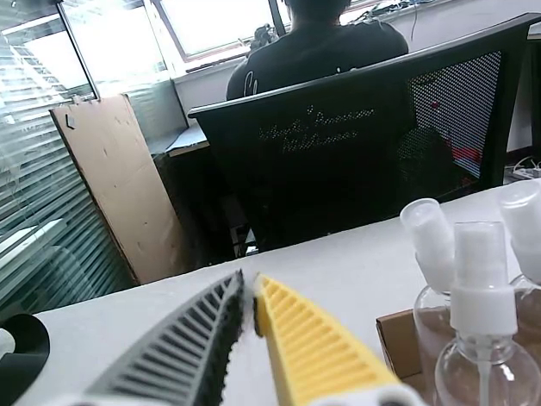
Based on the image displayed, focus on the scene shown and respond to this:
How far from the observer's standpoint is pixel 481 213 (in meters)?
0.437

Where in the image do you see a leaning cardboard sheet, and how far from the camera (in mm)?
(118, 185), 1114 mm

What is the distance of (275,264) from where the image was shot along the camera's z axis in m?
0.472

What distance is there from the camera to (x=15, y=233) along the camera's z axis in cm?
86.8

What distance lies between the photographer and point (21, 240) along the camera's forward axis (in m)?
0.881

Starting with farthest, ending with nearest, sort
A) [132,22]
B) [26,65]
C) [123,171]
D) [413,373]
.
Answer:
[132,22] → [123,171] → [26,65] → [413,373]

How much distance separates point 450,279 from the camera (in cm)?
17.4

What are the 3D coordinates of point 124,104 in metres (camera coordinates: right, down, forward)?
(-0.481, -0.323, 1.286)

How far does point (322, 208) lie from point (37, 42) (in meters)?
0.932

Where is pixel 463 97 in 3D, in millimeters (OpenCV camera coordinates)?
(274, -149, 551)

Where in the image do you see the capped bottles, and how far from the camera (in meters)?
(479, 296), 0.155 meters

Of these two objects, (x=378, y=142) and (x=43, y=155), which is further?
(x=43, y=155)

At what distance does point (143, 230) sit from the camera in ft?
3.884

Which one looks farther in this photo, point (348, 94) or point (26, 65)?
point (26, 65)

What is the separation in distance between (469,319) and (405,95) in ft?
1.396

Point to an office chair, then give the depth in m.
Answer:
[367,141], 0.577 m

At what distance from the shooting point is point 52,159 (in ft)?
3.363

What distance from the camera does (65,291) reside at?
0.981m

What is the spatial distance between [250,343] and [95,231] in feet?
3.024

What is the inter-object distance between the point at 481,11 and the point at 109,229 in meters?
1.907
